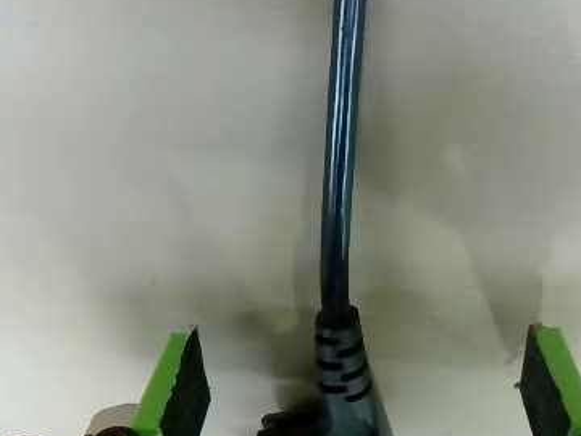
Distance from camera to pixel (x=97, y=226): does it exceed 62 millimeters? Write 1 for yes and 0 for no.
1
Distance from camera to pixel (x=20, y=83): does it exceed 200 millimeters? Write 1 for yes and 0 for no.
0
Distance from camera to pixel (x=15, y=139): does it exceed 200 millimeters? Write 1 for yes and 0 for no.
0
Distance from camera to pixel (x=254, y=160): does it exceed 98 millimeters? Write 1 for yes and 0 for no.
1
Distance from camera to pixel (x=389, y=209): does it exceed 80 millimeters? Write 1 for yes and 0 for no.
1
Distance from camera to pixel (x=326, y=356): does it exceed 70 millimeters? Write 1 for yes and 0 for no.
1
